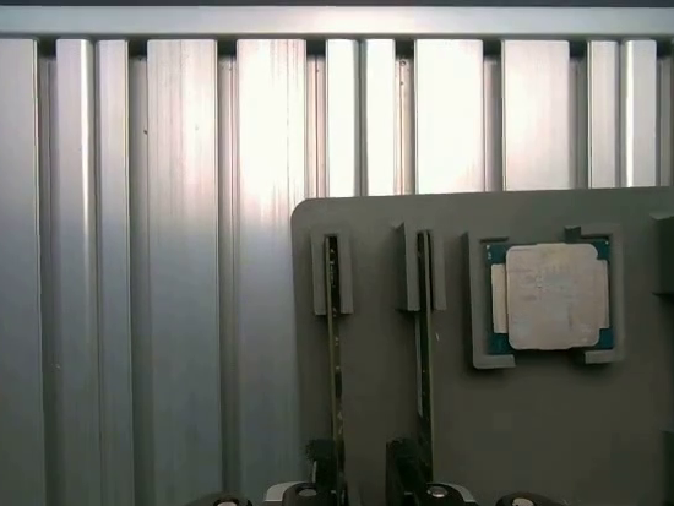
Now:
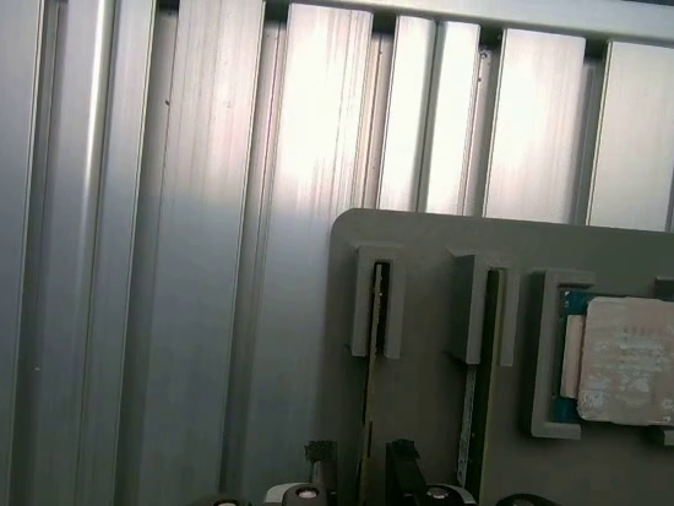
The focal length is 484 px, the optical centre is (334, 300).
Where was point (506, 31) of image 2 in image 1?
[416, 41]
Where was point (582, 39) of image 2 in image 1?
[479, 41]
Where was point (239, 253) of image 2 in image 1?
[217, 247]
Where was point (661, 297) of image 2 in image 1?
[565, 241]
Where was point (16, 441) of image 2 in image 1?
[47, 426]
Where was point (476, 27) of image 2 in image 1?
[391, 41]
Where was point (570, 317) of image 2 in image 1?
[493, 266]
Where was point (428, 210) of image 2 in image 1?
[367, 195]
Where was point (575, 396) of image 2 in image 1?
[506, 331]
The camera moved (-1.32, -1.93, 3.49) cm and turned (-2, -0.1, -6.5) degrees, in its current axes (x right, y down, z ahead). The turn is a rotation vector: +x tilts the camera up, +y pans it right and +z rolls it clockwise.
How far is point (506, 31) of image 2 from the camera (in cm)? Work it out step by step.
Same point in image 1: (416, 41)
Lens distortion: small
Corrected for the turn = (416, 41) rotated by (2, 0.1, 6.5) degrees = (449, 30)
Parallax in x = 449 - 506 = -57 px
Pixels from centre = 449 - 334 = 115 px
Depth = (focal length * move right - pixels from centre * move ahead) / parallax = (484 * (-1.32) - 115 * 3.49) / (-57) = (-638.88 - 401.35) / (-57) = -1040.23 / (-57) = 18.2 cm
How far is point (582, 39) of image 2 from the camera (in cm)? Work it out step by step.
Same point in image 1: (479, 41)
Lens distortion: small
Corrected for the turn = (479, 41) rotated by (2, 0.1, 6.5) degrees = (513, 37)
Parallax in x = 513 - 582 = -69 px
Pixels from centre = 513 - 334 = 179 px
Depth = (focal length * move right - pixels from centre * move ahead) / parallax = (484 * (-1.32) - 179 * 3.49) / (-69) = (-638.88 - 624.71) / (-69) = -1263.59 / (-69) = 18.3 cm
